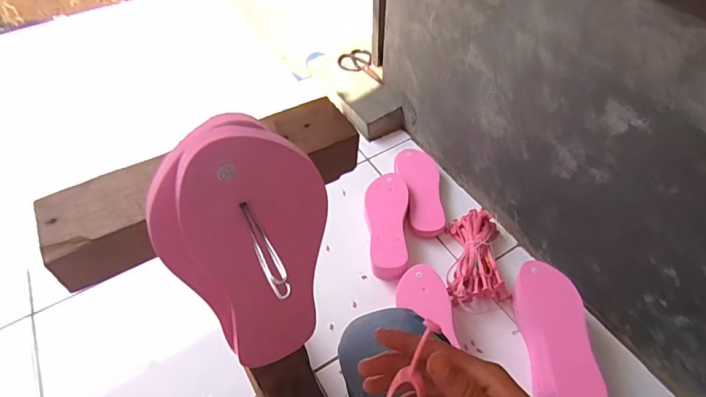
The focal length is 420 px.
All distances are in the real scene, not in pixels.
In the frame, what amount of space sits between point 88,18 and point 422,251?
7.302ft

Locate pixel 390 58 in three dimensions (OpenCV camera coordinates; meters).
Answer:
(0.093, -0.347, 1.048)

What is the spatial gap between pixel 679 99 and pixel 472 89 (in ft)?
1.214

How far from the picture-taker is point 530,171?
797 mm

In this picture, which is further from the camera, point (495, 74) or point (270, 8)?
point (270, 8)

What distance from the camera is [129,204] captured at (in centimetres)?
26.8

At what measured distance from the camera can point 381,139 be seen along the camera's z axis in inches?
43.91

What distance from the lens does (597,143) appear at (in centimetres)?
64.4

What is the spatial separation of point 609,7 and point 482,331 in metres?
0.556

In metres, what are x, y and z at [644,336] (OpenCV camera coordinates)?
(0.485, 0.229, 0.704)

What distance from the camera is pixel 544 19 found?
2.088 ft

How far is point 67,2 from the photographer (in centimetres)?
214.5

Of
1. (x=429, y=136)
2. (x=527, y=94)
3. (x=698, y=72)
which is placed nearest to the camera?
(x=698, y=72)

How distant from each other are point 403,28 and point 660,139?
1.887 ft

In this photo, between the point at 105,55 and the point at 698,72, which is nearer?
the point at 698,72

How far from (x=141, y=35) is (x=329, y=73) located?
1.251 meters

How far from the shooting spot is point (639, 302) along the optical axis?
0.691 meters

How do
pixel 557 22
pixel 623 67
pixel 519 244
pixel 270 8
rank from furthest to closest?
pixel 270 8 → pixel 519 244 → pixel 557 22 → pixel 623 67

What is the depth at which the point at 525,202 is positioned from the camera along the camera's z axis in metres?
0.837

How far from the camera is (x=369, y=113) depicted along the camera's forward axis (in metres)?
1.113

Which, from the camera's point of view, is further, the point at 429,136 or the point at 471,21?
the point at 429,136

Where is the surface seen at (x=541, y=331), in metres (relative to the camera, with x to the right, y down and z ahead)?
(0.308, 0.217, 0.690)

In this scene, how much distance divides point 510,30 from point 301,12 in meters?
1.120
